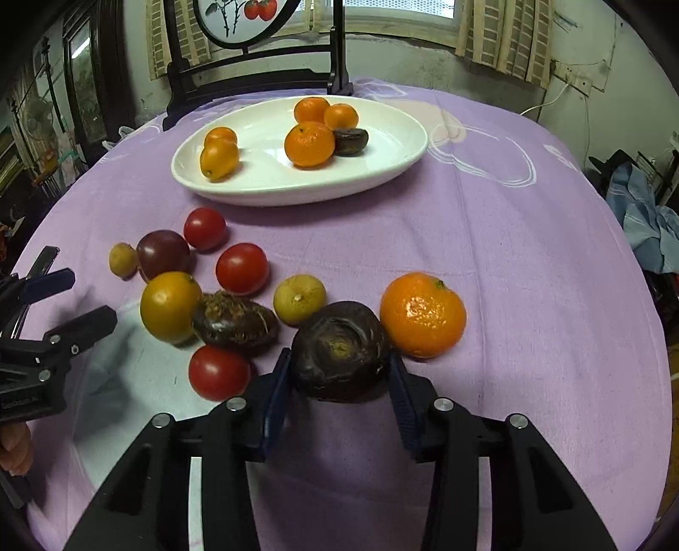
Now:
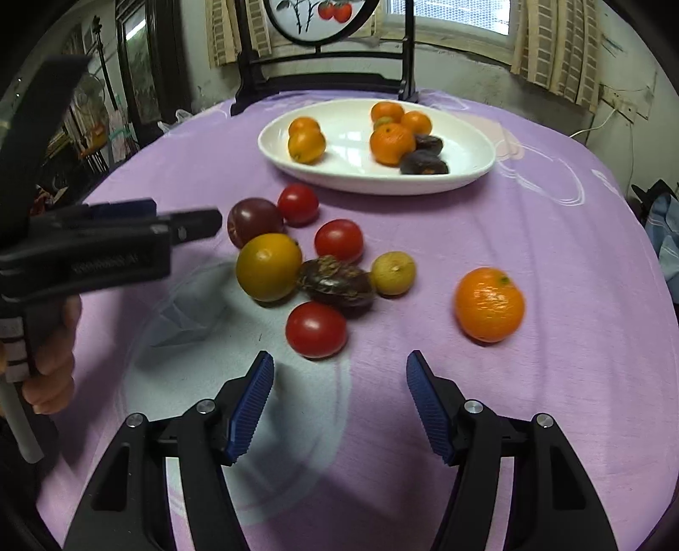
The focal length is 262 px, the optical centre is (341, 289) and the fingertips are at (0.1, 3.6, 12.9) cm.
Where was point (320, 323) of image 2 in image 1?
[218, 367]
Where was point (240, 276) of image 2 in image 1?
[144, 319]
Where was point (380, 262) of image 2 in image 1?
[281, 290]
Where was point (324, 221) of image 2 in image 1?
[229, 245]
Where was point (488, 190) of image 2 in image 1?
[421, 182]
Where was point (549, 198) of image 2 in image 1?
[494, 181]
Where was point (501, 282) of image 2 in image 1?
[434, 288]
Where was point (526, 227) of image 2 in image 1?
[466, 218]
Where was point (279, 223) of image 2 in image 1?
[185, 253]
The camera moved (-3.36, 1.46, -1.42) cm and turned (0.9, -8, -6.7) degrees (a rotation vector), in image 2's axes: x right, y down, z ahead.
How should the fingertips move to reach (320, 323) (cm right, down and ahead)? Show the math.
Same point in image 1: (218, 367)
Lens distortion: too large to triangulate
Estimated depth ≈ 12.1 cm
Right of the camera = (x - centre x) · depth / focal length = (320 - 341) · 12.1 / 262 = -1.0 cm
Down from the camera = (y - centre y) · depth / focal length = (323 - 289) · 12.1 / 262 = 1.6 cm
Offset = (right, down, depth) - fingertips = (-1.0, 1.6, 12.1) - (0.1, 3.6, 12.9) = (-1.1, -2.0, -0.8) cm
Is that point where the fingertips would close? no
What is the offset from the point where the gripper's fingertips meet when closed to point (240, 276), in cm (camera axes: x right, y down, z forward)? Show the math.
Same point in image 1: (144, 319)
Lens distortion: too large to triangulate
Estimated depth ≈ 13.8 cm
Right of the camera ≈ -5.6 cm
Down from the camera ≈ -0.7 cm
Offset = (right, down, depth) - fingertips = (-5.6, -0.7, 13.8) - (0.1, 3.6, 12.9) = (-5.7, -4.3, 0.9) cm
Is that point where the fingertips would close? no
